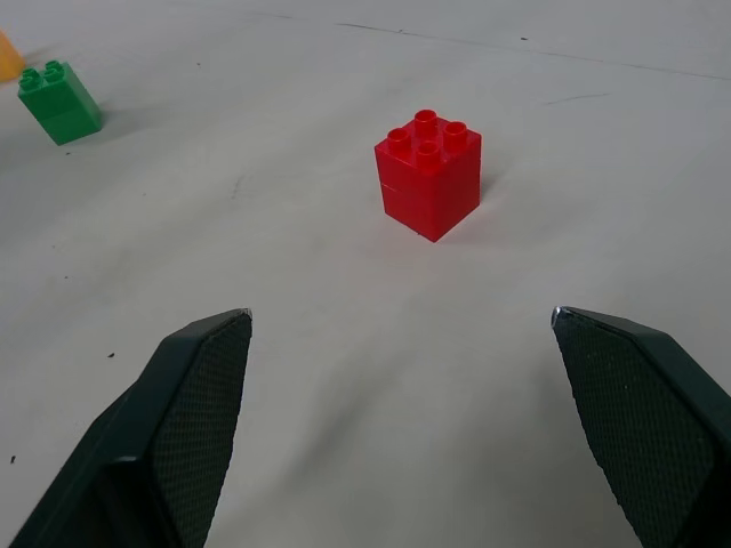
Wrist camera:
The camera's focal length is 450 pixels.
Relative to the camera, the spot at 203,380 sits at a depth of 2.9 inches.
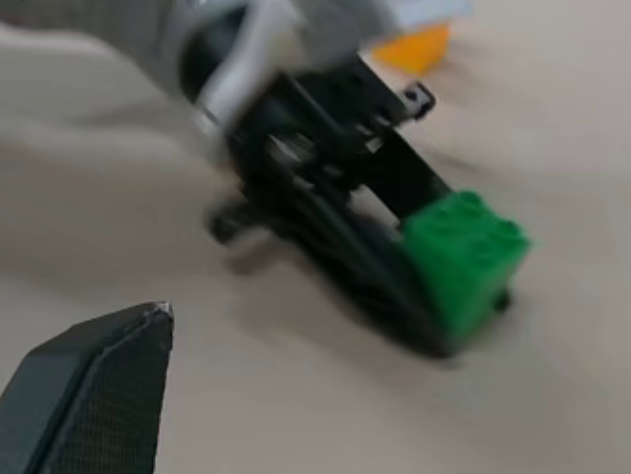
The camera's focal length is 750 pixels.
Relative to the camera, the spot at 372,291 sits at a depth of 9.6 inches.
